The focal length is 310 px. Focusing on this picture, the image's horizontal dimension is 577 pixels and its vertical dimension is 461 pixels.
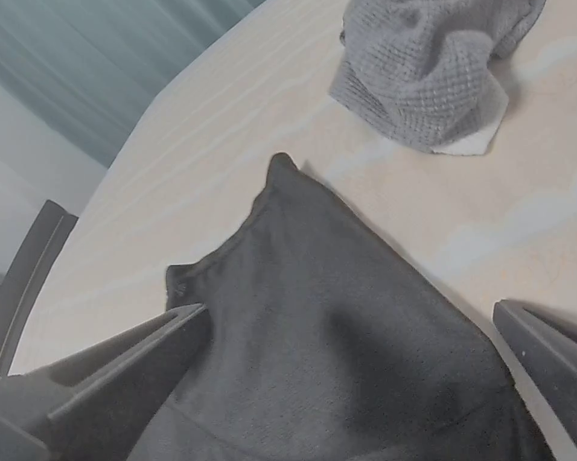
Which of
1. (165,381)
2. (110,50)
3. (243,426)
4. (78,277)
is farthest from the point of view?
(110,50)

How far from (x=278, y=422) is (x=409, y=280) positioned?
0.253ft

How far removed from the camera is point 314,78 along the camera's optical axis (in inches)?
10.27

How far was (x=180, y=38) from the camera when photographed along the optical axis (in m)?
1.32

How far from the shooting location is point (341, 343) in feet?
0.38

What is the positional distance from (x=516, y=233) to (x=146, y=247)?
34.2 cm

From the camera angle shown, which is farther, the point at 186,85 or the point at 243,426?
the point at 186,85

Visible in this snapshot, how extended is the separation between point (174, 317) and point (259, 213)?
0.11m

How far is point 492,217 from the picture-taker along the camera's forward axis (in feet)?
0.34

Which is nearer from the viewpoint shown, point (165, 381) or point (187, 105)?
point (165, 381)

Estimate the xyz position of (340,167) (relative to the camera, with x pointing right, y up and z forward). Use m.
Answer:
(0.030, 0.036, 0.177)

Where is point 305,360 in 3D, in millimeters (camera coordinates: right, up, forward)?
(6, -53, 126)

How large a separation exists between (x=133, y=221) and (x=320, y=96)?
0.32 meters

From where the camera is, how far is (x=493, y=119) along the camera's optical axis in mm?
111

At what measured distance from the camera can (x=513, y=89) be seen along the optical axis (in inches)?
4.47

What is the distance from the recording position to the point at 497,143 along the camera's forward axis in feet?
0.36

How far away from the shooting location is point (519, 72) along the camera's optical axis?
0.11m

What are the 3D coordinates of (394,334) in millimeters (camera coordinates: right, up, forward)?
(33, -35, 99)

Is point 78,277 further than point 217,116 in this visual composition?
Yes

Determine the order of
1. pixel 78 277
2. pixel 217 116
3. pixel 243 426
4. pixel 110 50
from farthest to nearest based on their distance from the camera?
pixel 110 50 → pixel 78 277 → pixel 217 116 → pixel 243 426

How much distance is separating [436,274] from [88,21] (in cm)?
193.2

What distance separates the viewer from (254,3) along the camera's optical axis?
44.81 inches

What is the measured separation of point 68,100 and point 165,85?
79.6 centimetres
